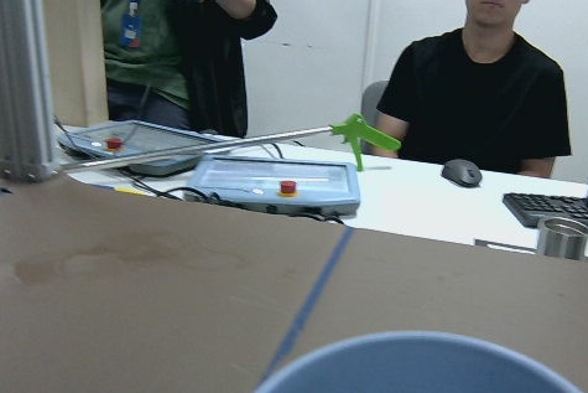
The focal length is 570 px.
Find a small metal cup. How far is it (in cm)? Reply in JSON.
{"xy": [561, 236], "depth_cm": 65.2}
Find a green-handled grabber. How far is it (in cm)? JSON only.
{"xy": [354, 130], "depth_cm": 119.0}
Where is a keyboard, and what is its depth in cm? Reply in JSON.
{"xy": [527, 207], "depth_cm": 104.7}
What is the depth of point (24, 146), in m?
0.671
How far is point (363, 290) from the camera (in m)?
0.526
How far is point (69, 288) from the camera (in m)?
0.480
